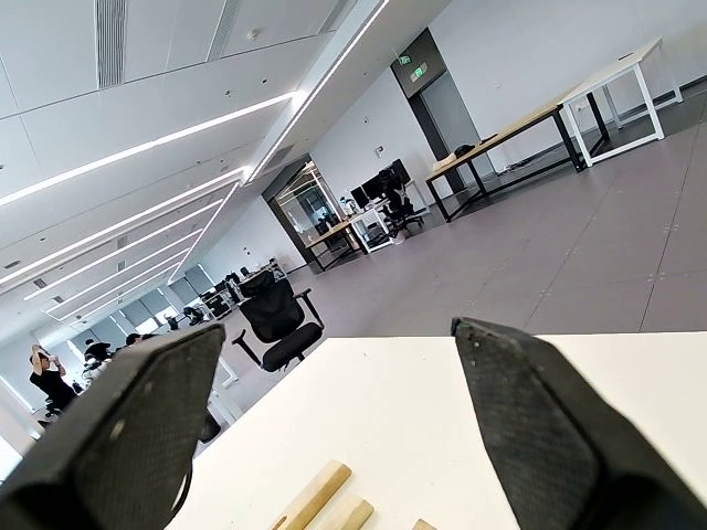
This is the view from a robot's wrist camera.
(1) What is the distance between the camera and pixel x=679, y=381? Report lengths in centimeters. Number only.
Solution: 31.2
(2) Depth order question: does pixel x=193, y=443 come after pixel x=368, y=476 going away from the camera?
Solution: no
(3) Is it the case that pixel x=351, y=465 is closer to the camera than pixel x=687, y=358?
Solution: no
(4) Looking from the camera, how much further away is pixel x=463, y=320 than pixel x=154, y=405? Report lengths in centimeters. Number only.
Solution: 3.2
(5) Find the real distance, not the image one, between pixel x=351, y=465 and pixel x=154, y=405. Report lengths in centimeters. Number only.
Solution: 47.6
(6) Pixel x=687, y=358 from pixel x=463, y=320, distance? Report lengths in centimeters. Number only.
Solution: 38.0
